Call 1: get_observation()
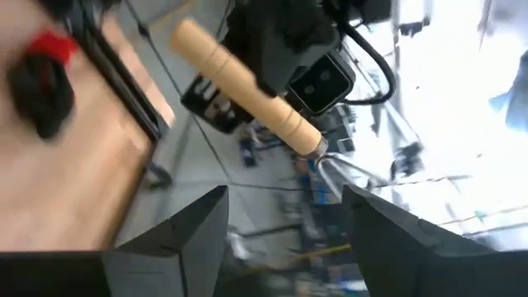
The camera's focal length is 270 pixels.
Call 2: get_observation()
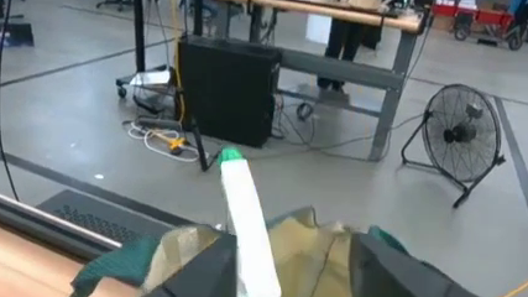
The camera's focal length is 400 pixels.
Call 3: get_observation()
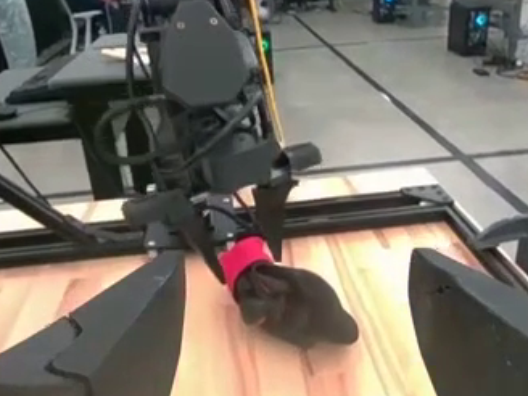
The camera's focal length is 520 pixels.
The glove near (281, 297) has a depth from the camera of 54.7 centimeters.
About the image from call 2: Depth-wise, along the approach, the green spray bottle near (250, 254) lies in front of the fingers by 5.7 centimeters.
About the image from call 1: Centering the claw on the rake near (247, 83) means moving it 1.8 centimeters left and 4.0 centimeters up.
